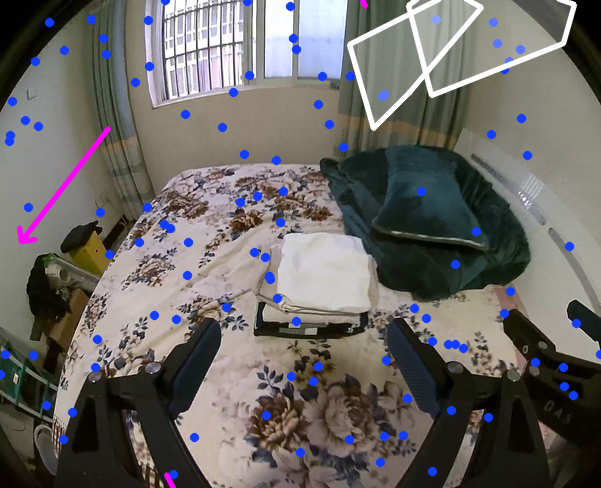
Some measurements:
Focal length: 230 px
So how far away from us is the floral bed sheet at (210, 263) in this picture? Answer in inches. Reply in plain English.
Depth: 35.0 in.
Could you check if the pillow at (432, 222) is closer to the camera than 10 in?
no
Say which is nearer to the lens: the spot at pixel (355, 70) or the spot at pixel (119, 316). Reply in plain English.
It looks like the spot at pixel (119, 316) is nearer.
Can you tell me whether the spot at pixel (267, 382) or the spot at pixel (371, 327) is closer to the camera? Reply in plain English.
Looks like the spot at pixel (267, 382).
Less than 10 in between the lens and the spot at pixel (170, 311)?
no
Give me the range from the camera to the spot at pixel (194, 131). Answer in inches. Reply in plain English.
The spot at pixel (194, 131) sits about 61.8 in away.
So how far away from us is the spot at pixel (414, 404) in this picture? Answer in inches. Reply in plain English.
I'd estimate 20.9 in.
